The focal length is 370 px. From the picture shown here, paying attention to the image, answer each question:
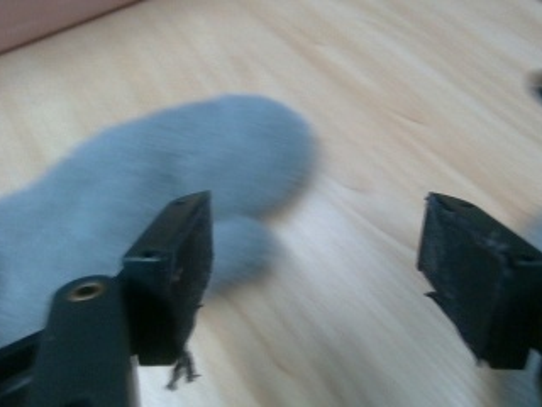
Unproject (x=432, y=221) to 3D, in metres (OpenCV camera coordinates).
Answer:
(0.042, 0.005, 0.094)

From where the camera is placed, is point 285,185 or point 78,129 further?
point 78,129

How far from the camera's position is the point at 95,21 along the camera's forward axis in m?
0.288

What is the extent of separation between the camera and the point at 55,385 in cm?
4.9

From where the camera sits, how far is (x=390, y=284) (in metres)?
0.178

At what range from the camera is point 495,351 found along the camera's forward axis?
72 millimetres

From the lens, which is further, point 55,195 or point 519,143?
point 519,143

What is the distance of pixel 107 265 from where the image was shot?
0.159m

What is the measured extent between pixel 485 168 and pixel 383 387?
13.9cm

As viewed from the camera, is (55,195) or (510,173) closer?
(55,195)

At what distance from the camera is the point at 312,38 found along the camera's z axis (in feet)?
0.909

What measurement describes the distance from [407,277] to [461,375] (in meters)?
0.047

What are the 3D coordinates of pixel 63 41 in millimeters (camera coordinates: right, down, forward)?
(-155, -121, 277)

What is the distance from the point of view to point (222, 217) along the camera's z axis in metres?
0.174

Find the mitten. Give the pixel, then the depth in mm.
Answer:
(92, 204), 165 mm

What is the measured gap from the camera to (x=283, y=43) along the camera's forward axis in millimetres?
274

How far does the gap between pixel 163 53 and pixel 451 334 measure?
25.6cm

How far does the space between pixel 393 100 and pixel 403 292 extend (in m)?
0.131
